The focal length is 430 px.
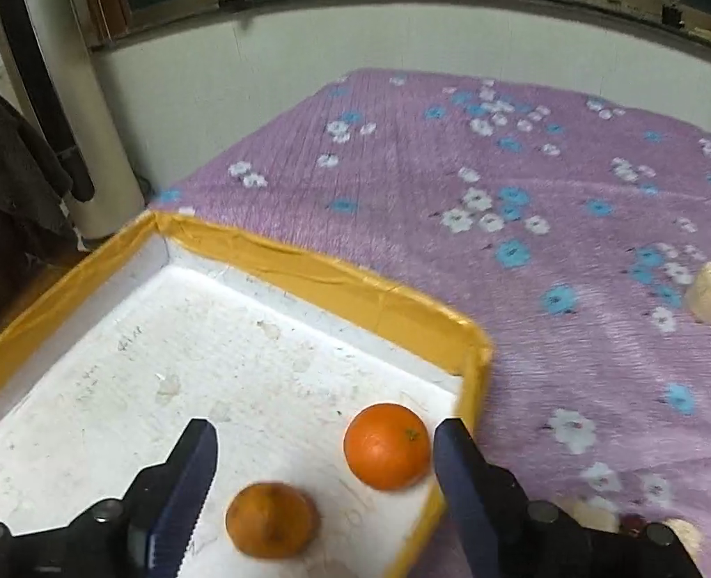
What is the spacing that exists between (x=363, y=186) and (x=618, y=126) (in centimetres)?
33.7

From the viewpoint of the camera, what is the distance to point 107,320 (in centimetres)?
23.3

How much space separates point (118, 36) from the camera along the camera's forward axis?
1.353 meters

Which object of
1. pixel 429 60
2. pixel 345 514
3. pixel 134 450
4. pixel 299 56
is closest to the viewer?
pixel 345 514

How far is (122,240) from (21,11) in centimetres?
157.4

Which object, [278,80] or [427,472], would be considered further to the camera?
[278,80]

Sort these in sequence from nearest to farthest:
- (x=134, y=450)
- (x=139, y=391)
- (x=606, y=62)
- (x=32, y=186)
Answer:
(x=134, y=450), (x=139, y=391), (x=32, y=186), (x=606, y=62)

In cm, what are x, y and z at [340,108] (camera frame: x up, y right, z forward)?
(20.7, -1.5, 46.2)

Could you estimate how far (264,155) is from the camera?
38.2cm

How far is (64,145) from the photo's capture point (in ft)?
4.261

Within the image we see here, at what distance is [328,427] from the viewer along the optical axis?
181mm

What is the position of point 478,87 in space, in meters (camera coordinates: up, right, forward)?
(0.247, 0.153, 0.468)

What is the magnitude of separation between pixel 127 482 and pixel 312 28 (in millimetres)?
1318

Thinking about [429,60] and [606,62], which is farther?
[429,60]

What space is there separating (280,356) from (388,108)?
1.106 feet

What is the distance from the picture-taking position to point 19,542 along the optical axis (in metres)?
0.056

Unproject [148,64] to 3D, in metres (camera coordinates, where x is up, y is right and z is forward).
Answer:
(0.920, -0.801, 1.402)

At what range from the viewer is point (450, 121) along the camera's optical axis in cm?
39.7

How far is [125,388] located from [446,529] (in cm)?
17.1

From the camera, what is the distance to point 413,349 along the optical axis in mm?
192

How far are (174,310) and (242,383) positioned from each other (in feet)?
0.238

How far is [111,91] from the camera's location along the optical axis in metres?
1.554
